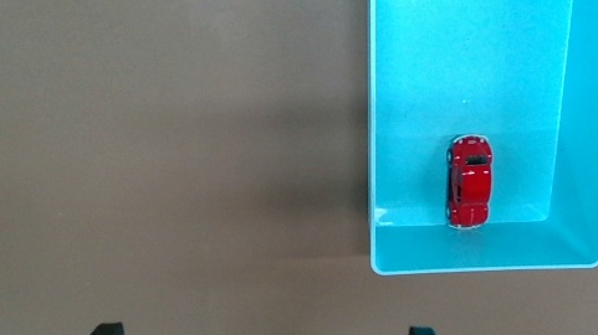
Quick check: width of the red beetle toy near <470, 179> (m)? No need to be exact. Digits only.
0.05

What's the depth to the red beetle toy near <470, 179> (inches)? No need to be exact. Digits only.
21

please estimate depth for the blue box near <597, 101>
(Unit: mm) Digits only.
484

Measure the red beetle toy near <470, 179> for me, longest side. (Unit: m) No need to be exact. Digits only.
0.11

